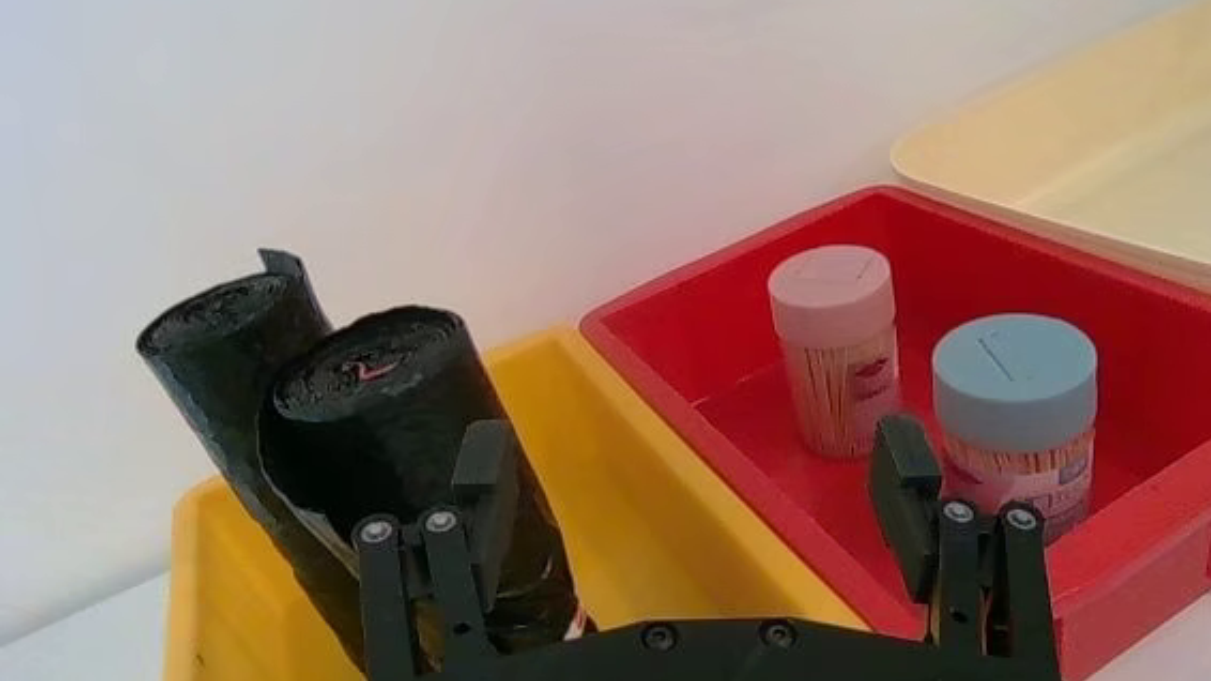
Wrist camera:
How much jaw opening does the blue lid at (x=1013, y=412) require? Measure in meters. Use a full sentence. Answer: Width-wise, the blue lid at (x=1013, y=412) comes in at 0.050 meters.
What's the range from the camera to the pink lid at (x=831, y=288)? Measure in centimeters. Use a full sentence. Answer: The range from the camera to the pink lid at (x=831, y=288) is 36.1 centimeters.
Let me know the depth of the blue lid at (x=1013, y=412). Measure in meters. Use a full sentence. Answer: The distance from the camera to the blue lid at (x=1013, y=412) is 0.271 meters.
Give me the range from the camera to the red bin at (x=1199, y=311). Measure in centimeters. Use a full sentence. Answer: From the viewpoint of this photo, the red bin at (x=1199, y=311) is 31.7 centimeters away.
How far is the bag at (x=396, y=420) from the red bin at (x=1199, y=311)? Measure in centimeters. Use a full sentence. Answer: The distance from the bag at (x=396, y=420) to the red bin at (x=1199, y=311) is 29.2 centimeters.
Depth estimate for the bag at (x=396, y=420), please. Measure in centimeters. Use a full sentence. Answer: From the lens, the bag at (x=396, y=420) is about 18.6 centimeters away.
